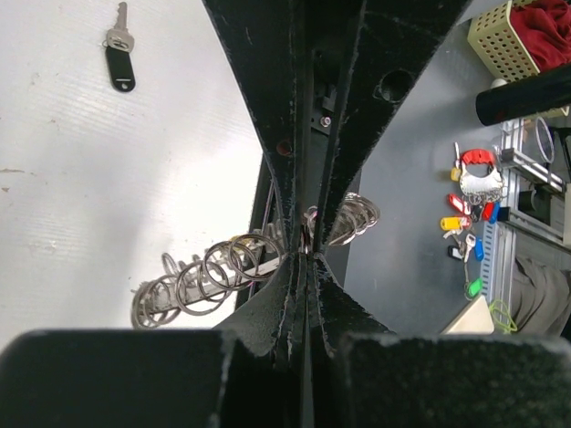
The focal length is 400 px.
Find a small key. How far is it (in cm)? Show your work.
Location: (119, 40)
Endpoints: (118, 16), (121, 91)
Size in pixels = sqrt((121 - 118)^2 + (91 - 16)^2) = 75 px
Actual size: about 7.7 cm
Distance from the camera = focal length * actual size / size in pixels = 400 * 7.7 / 75 = 41.1 cm
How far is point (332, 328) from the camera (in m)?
0.077
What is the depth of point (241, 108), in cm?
46.8
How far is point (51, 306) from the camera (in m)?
0.346
